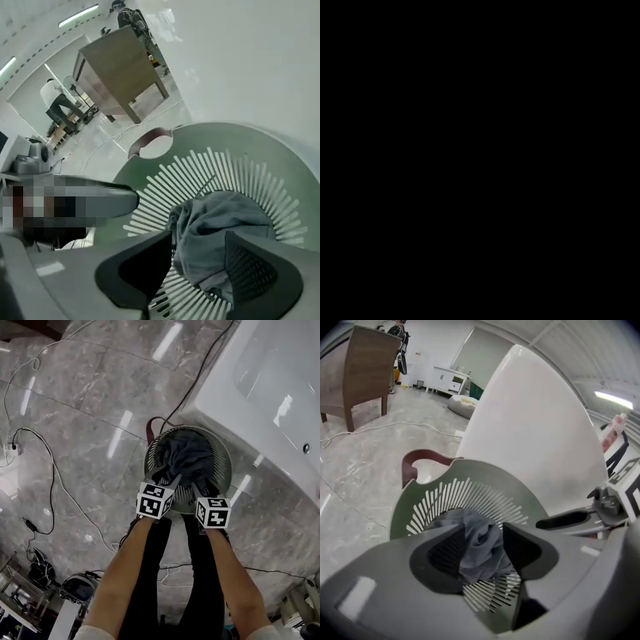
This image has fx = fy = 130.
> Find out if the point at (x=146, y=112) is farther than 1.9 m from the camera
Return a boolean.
False
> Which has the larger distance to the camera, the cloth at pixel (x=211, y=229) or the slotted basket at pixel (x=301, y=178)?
The cloth.
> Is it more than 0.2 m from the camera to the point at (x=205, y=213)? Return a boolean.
True
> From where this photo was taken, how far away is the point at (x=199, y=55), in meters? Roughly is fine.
0.14 m.
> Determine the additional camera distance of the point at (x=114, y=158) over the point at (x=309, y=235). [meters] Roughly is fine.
0.95 m.
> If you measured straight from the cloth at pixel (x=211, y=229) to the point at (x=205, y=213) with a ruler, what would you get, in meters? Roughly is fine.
0.09 m.
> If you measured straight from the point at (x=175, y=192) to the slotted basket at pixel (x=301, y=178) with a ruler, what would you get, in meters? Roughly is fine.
0.29 m.
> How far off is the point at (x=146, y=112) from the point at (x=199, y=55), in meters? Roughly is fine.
1.16 m.
